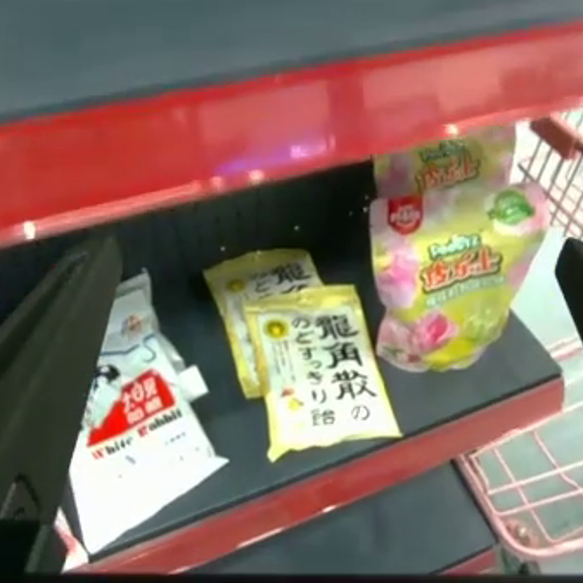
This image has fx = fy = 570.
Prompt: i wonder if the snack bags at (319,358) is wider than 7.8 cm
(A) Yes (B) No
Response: (A) Yes

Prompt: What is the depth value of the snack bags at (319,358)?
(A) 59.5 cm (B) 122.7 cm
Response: (A) 59.5 cm

